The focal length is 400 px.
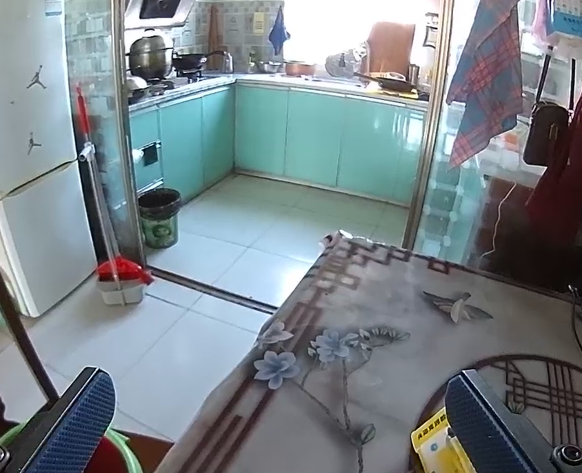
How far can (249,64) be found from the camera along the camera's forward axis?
304.6 cm

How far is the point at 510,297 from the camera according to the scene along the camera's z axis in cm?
65.0

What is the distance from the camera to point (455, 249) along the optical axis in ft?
4.149

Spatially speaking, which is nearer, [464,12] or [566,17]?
[566,17]

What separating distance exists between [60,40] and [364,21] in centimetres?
225.2

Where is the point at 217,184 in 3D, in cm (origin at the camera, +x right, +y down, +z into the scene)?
(-54.0, -38.6, 286.0)

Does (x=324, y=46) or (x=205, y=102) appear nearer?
(x=205, y=102)

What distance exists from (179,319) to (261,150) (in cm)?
165.7

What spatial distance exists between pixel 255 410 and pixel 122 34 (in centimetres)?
154.3

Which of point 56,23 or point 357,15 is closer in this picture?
point 56,23

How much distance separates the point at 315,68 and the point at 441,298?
2.694 metres

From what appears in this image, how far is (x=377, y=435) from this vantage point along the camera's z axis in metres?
0.405

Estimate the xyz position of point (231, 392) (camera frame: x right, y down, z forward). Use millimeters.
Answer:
(-71, 190, 452)

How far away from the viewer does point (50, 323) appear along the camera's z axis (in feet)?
4.894

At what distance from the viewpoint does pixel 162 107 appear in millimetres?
2068

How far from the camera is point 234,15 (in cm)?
298.3

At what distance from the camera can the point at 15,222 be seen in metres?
1.304

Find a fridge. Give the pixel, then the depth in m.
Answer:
(14,138), 1.211 m
